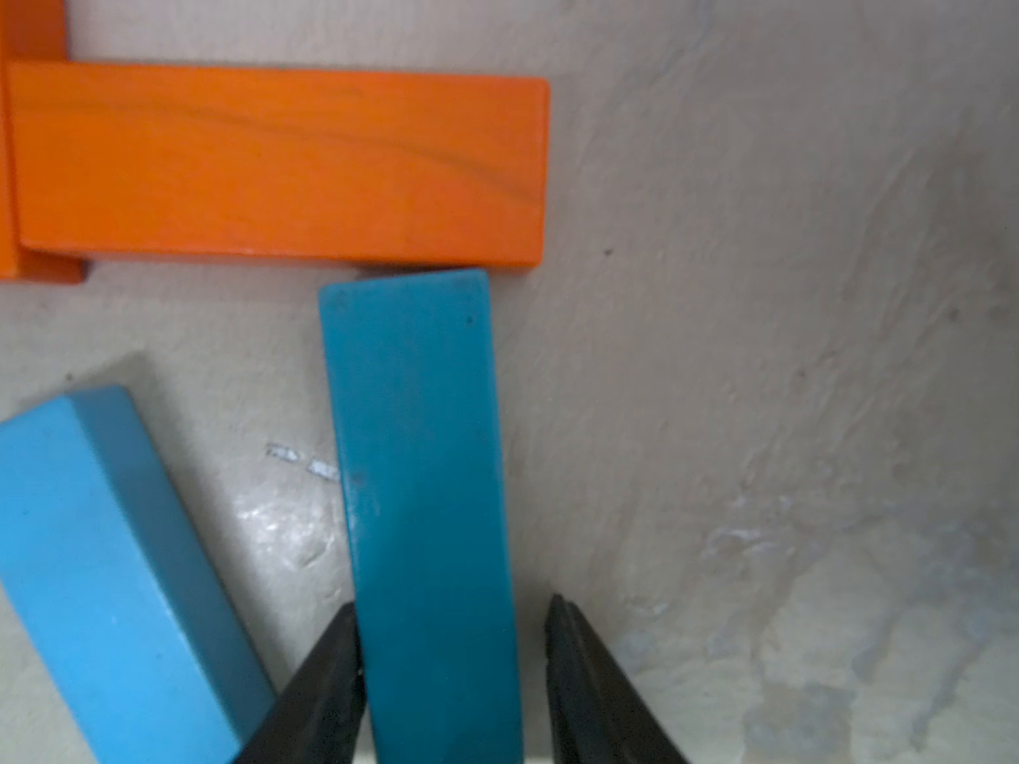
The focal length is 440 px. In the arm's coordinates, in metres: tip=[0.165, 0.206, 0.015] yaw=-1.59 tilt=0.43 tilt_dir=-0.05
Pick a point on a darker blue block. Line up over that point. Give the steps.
Darker blue block: pixel (423, 511)
Spot straight below the gripper: (462, 641)
Gap right in the picture: about -0.008 m
Gap up in the picture: about 0.031 m
Picture right, in the arm's axes = (cos(yaw), sin(yaw)) = (cos(-1.59), sin(-1.59)) = (-0.019, -1.000)
Picture up, in the arm's axes = (-sin(yaw), cos(yaw)) = (1.000, -0.019)
Move = gap right * picture right + gap up * picture up = -0.008 * (-0.019, -1.000) + 0.031 * (1.000, -0.019) = (0.031, 0.007) m
Goal = tip + move = (0.165, 0.206) + (0.031, 0.007) = (0.196, 0.213) m
Distance to move = sqrt(0.031^2 + 0.007^2) = 0.032 m
Lined up already (within 0.02 m)? 0.032 >= 0.02, so no
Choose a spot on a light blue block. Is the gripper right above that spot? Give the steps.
Light blue block: pixel (90, 570)
Spot straight below the gripper: (462, 641)
Gap right in the picture: about -0.069 m
Gap up in the picture: about 0.020 m
Picture right, in the arm's axes = (cos(yaw), sin(yaw)) = (cos(-1.59), sin(-1.59)) = (-0.019, -1.000)
Picture up, in the arm's axes = (-sin(yaw), cos(yaw)) = (1.000, -0.019)
Move = gap right * picture right + gap up * picture up = -0.069 * (-0.019, -1.000) + 0.020 * (1.000, -0.019) = (0.021, 0.069) m
Goal = tip + move = (0.165, 0.206) + (0.021, 0.069) = (0.186, 0.275) m
Distance to move = sqrt(0.021^2 + 0.069^2) = 0.072 m
Lined up (within 0.02 m)? 0.072 >= 0.02, so no
